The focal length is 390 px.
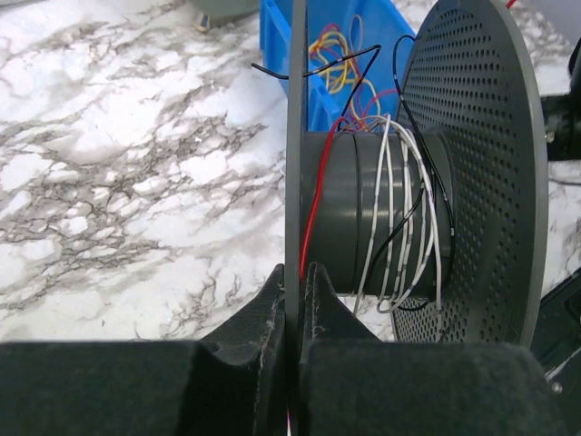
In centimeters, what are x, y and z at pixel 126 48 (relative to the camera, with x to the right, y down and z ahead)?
(-22.5, -23.3, 55.9)

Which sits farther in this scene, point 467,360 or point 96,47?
point 96,47

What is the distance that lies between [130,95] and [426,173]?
1.578 ft

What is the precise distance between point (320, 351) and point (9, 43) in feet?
2.228

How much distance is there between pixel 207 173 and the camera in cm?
49.5

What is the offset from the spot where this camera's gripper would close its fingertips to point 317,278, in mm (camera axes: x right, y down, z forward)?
(4, -2, -27)

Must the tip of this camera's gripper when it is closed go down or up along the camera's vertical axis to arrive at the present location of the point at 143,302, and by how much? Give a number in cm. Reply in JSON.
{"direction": "down", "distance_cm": 7.0}

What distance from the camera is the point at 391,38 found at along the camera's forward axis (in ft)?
1.615

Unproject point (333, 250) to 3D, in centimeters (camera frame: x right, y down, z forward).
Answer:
(1.7, 1.3, 15.7)

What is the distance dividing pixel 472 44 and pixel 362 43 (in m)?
0.450

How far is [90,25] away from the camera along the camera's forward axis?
569 mm

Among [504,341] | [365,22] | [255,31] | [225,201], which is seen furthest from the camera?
[255,31]

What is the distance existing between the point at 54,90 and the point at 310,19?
347 mm

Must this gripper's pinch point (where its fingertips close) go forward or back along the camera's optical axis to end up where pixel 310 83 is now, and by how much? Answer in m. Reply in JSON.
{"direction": "forward", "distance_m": 0.275}

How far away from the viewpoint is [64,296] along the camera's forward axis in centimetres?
42.9

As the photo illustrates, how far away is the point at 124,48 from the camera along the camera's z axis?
55.9 cm

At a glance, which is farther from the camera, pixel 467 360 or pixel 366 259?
pixel 366 259

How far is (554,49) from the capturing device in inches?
25.00

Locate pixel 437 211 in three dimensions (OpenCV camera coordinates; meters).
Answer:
(0.058, -0.003, 0.151)

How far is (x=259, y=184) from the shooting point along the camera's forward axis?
49.4 centimetres

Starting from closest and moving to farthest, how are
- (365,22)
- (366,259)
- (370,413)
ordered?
(370,413)
(366,259)
(365,22)

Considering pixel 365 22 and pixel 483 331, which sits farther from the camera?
pixel 365 22

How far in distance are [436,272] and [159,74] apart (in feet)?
1.660

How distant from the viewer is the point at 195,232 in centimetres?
46.5

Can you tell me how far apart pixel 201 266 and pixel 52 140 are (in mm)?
245

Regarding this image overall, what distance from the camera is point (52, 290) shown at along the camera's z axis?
43.0 centimetres

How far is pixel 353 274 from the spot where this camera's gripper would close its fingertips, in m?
0.026
